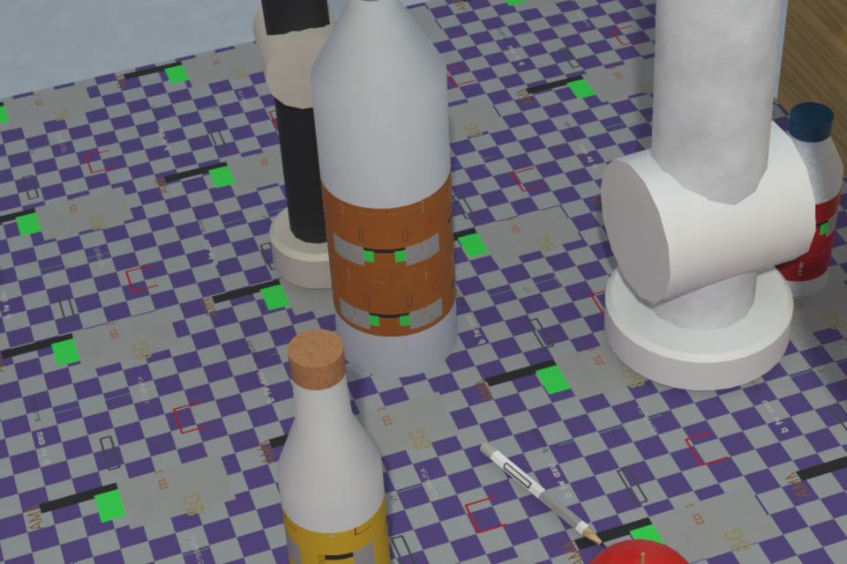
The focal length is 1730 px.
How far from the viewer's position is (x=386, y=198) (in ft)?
3.70

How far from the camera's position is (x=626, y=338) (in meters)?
1.21

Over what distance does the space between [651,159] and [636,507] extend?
229 mm

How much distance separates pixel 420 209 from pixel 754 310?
25.7 centimetres

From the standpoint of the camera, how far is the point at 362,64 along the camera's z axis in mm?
1077

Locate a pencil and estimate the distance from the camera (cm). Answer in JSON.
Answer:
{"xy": [539, 493], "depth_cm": 113.8}

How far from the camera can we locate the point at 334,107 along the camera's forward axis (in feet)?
3.58

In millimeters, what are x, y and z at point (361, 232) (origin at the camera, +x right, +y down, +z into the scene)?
(-41, -33, 1151)

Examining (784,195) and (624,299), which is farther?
(624,299)

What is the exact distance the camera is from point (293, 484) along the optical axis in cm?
96.8

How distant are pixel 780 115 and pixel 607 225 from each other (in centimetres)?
30.8

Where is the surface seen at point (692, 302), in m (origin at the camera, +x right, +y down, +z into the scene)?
(0.185, 0.014, 1.193)

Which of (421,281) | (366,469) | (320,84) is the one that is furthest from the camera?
(421,281)

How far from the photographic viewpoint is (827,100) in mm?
1747

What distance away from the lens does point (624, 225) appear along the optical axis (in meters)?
1.19

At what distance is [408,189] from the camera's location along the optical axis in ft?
3.70

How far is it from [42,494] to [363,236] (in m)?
0.28

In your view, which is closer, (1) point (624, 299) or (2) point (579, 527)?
(2) point (579, 527)
